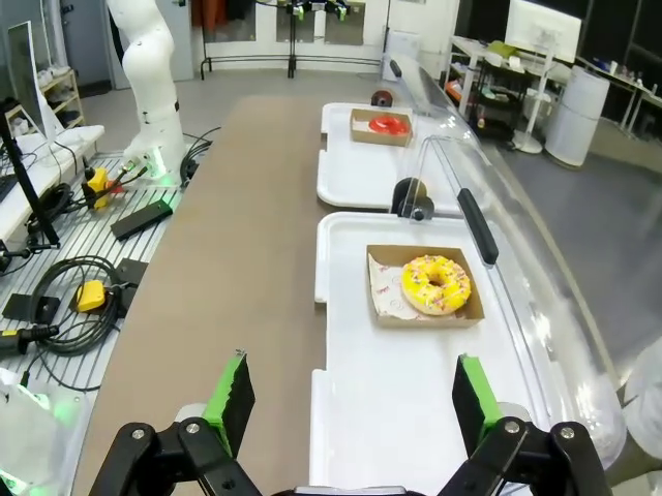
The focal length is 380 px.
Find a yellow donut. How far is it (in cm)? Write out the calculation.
Location: (435, 283)
Edge pixels: (402, 286), (470, 286)
Size in pixels = 470 − 402 = 68 px
Physical size ≈ 9.1 cm
Distance from the camera = focal length × physical size / size in pixels = 380 × 9.1 / 68 = 50.9 cm
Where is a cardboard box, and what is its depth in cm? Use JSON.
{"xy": [391, 255], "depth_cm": 52.8}
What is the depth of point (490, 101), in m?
2.606
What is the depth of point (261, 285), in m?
0.505
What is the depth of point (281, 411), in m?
0.377
